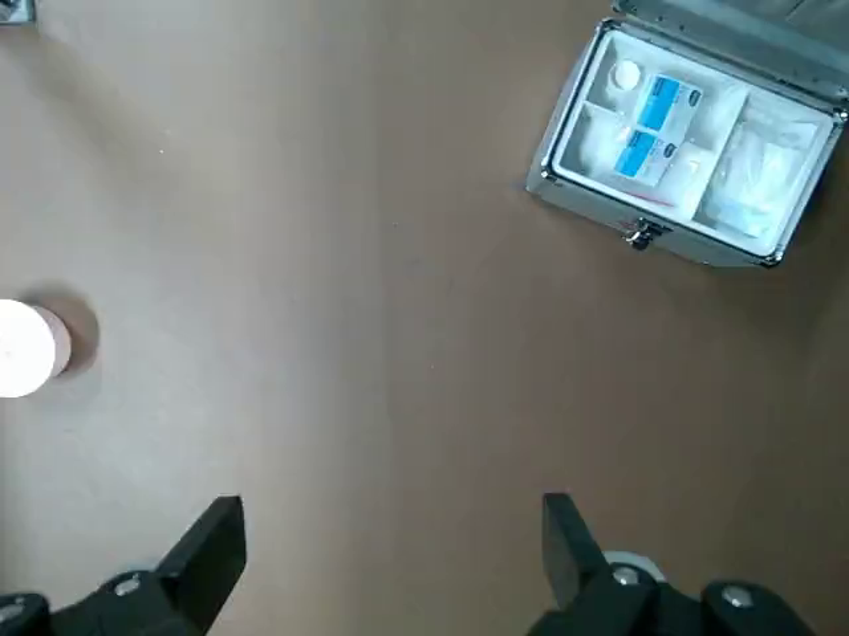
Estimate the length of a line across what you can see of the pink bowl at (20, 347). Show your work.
Real size: about 10.3 cm
Edges: (36, 306), (36, 390)
Size in the image = 390 - 306 = 84 px
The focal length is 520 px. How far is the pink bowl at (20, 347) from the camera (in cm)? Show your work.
Depth = focal length * real size / size in the image = 520 * 10.3 / 84 = 63.8 cm
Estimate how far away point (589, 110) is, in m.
0.508
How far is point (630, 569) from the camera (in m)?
0.097
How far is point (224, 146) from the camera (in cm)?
62.1
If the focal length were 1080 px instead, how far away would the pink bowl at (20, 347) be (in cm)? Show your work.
Depth = focal length * real size / size in the image = 1080 * 10.3 / 84 = 132.4 cm
